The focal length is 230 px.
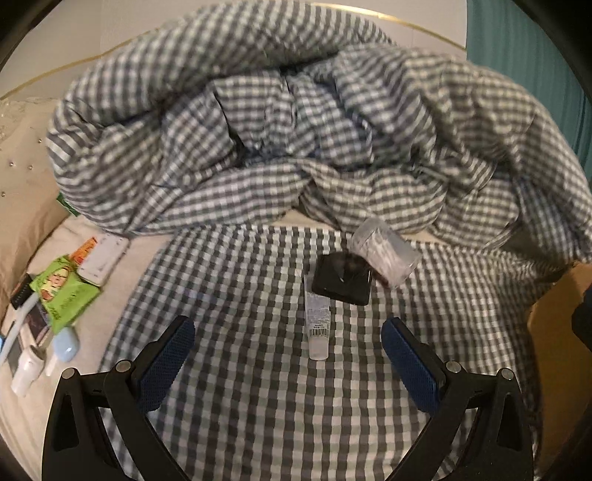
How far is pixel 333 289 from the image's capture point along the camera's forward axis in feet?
0.82

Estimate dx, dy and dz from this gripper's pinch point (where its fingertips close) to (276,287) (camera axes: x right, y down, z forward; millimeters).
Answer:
(-13, 8, 158)

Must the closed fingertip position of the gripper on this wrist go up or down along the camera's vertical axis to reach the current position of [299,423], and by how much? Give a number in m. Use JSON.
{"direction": "down", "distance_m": 0.124}

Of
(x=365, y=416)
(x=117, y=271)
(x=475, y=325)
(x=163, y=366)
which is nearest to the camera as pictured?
(x=163, y=366)

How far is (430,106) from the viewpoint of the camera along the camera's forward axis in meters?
0.20

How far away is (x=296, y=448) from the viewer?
152 mm

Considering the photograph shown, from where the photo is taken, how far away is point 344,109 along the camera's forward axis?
26.8 centimetres

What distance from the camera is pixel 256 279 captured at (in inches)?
11.65

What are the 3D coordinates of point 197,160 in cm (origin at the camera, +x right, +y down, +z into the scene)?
(-13.4, -13.8, 30.1)

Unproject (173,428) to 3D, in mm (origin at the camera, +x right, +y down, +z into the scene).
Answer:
(-113, 173, 156)

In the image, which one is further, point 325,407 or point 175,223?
point 175,223

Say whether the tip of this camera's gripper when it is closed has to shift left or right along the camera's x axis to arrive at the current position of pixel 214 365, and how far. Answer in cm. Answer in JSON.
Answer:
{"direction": "left", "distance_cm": 7.7}

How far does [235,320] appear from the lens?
0.25 meters

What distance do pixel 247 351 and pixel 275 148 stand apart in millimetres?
286

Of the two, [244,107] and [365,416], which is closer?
[365,416]

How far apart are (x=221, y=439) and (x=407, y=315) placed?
257 mm

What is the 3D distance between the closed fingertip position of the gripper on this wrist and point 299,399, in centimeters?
12.1

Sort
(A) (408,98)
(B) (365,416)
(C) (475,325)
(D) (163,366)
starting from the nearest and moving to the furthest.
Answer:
(D) (163,366) < (B) (365,416) < (A) (408,98) < (C) (475,325)

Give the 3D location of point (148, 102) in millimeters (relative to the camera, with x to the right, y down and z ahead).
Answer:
(-173, -188, 199)

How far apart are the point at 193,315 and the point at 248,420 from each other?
13.9 cm

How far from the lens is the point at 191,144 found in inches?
11.01

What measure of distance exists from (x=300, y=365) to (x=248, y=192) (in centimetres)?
24.3

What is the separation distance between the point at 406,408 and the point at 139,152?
44.7 centimetres

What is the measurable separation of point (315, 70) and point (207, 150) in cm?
21.4

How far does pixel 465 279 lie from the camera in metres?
0.28

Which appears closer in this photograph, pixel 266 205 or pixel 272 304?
pixel 272 304

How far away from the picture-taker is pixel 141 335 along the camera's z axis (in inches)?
8.51
